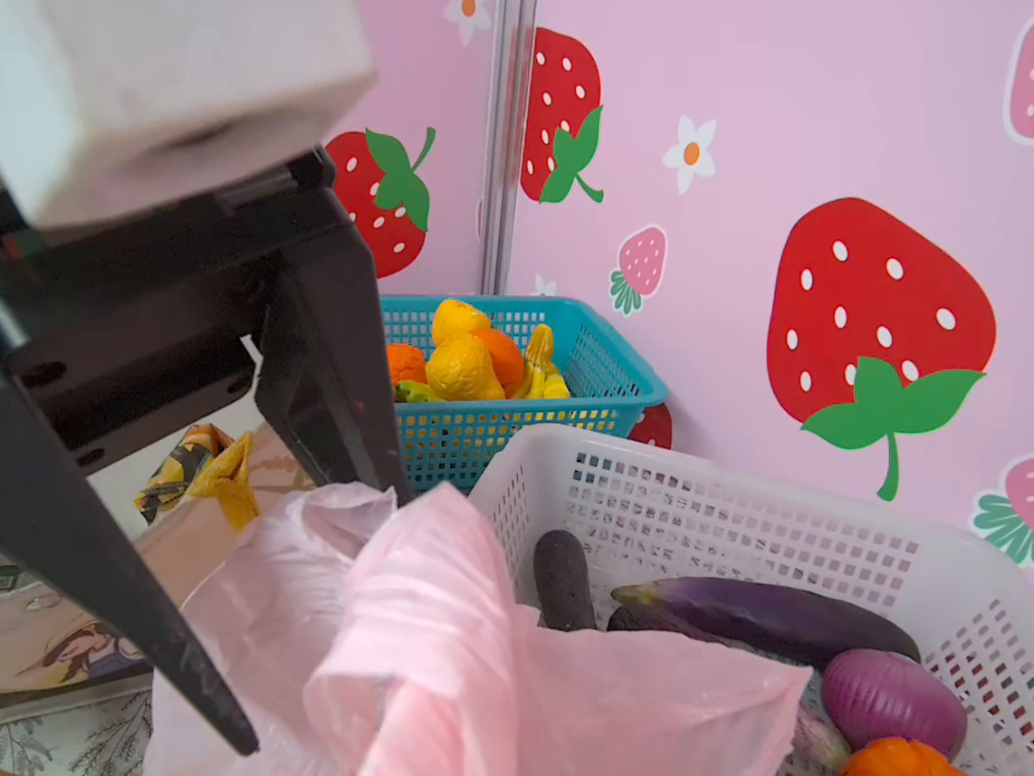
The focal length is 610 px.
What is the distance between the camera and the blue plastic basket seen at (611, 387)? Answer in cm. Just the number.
64.9

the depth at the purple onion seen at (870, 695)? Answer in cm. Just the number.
35.9

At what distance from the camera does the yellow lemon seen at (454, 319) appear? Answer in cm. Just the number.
66.4

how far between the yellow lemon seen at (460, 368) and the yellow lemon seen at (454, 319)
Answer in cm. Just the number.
11.5

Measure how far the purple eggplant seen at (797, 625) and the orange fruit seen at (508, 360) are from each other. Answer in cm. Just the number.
35.0

